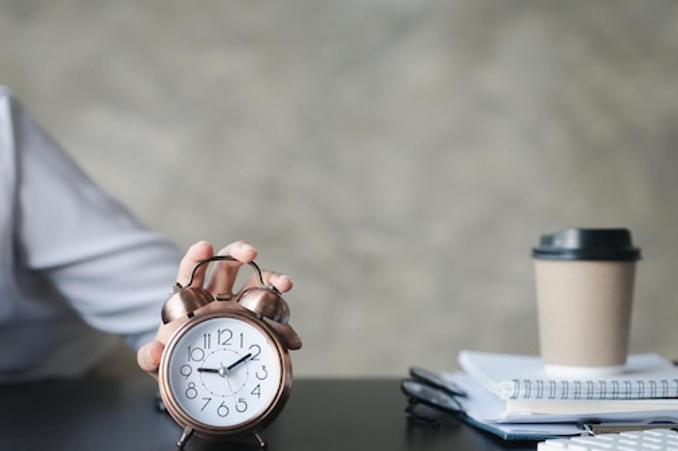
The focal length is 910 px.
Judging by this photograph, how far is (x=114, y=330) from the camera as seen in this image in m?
1.50

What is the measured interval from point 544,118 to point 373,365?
0.76m

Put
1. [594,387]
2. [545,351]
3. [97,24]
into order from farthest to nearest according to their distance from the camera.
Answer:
[97,24] > [545,351] > [594,387]

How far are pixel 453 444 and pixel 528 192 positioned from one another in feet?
4.84

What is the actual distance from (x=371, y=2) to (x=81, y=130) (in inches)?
30.3

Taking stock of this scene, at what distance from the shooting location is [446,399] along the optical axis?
1.08 m

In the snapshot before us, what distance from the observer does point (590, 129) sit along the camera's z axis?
232cm

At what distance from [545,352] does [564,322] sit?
0.21 feet

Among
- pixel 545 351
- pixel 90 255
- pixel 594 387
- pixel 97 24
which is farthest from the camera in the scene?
pixel 97 24

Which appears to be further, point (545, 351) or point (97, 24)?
point (97, 24)

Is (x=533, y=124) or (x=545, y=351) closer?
(x=545, y=351)

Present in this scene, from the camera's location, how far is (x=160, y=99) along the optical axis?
2.18 metres

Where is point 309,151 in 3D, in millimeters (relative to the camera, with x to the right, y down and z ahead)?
(-73, -183, 2234)

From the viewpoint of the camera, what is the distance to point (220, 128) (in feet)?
7.23

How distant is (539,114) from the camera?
231cm

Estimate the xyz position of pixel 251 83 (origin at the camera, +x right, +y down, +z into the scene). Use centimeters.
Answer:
(-21, -35, 221)

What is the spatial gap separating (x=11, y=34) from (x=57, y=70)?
14 centimetres

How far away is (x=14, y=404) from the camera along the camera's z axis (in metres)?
1.17

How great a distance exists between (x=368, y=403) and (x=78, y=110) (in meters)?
1.27

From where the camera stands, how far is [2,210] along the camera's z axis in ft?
4.58

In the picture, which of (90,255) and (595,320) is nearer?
(595,320)

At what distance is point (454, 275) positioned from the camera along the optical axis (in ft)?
7.47

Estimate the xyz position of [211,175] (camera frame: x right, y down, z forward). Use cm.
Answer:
(-31, -12, 220)
